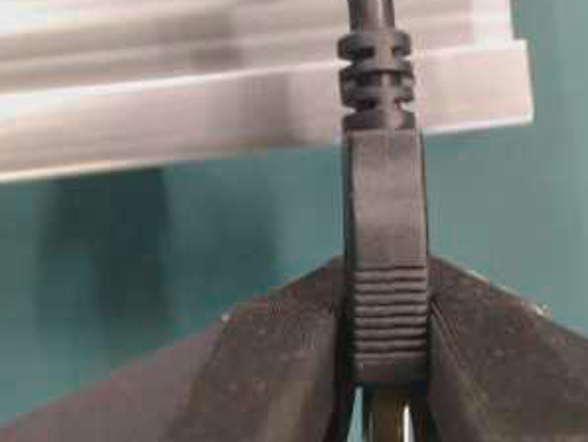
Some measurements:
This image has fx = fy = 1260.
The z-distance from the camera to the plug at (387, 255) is 13 cm.
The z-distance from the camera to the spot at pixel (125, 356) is 19 cm.
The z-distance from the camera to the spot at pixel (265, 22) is 16 cm.
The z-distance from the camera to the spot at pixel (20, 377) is 19 cm.
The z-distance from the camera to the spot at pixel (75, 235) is 19 cm.
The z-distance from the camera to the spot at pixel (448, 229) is 19 cm.
